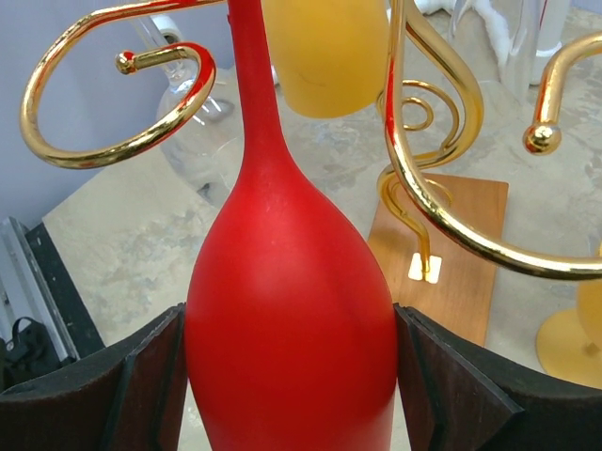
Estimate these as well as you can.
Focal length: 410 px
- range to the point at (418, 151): 469 millimetres.
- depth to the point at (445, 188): 410 millimetres.
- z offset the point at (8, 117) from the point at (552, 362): 183 millimetres.
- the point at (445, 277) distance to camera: 370 millimetres.
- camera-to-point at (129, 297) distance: 475 millimetres.
